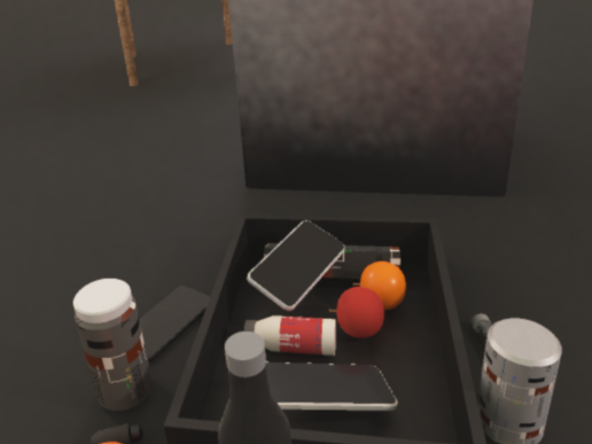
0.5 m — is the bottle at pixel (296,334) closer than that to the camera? No.
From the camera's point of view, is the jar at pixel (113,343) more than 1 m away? No.
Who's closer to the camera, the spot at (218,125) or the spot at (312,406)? spot at (312,406)
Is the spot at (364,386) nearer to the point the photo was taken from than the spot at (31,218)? Yes.
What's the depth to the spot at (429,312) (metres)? 0.802
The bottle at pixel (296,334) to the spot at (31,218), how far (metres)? 0.635
